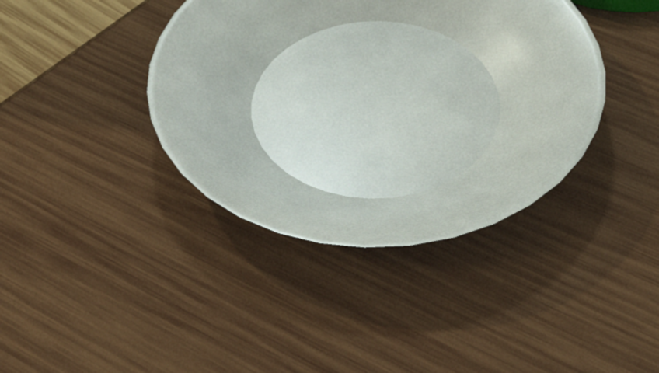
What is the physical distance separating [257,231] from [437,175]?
0.215 feet

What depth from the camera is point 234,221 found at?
1.388 feet

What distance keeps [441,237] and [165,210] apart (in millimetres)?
101

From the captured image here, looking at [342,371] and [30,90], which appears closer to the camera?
[342,371]

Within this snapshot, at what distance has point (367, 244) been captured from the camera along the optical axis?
0.386 meters

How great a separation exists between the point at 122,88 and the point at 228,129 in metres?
0.054

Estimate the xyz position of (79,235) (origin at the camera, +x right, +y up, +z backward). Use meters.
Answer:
(-0.086, -0.017, -0.422)

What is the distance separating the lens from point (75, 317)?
39.9 cm

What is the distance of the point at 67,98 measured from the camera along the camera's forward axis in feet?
1.528

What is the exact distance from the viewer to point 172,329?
0.395 metres

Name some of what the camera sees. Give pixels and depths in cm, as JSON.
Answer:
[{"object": "plate", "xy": [375, 111], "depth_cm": 45.0}]

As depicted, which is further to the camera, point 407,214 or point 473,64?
point 473,64

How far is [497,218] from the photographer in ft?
1.284

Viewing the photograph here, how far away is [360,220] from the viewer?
0.404 m

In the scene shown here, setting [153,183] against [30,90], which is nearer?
[153,183]

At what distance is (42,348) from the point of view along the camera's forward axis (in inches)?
15.42

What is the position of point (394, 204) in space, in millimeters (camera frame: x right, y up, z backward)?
(22, -6, -417)

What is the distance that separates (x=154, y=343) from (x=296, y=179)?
78 mm
